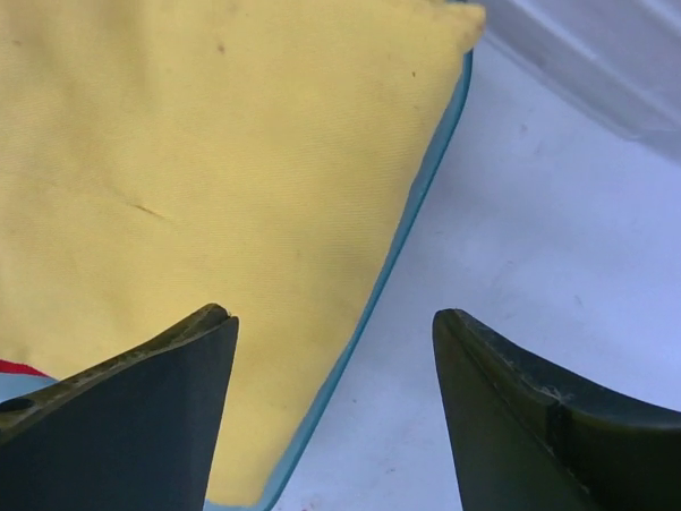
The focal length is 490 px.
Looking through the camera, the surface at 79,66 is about 21 centimeters away.
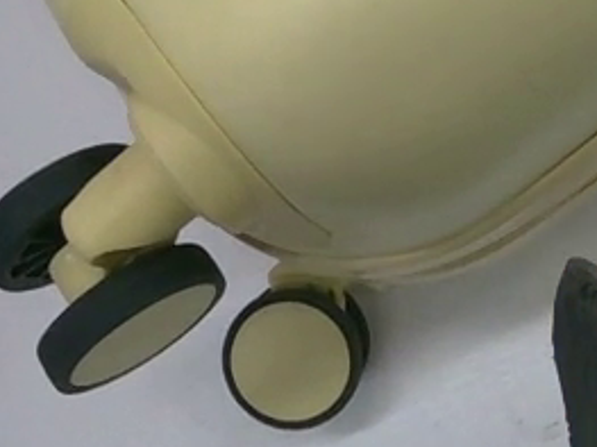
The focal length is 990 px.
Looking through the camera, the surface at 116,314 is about 25 centimeters away.
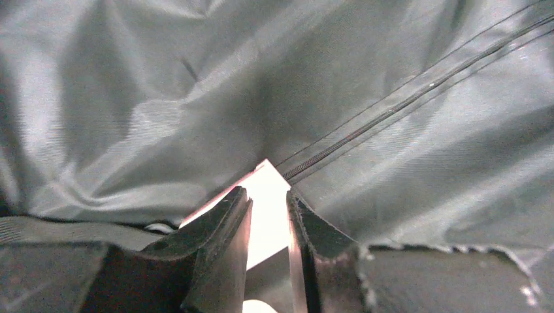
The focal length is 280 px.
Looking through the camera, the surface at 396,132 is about 16 centimeters away.
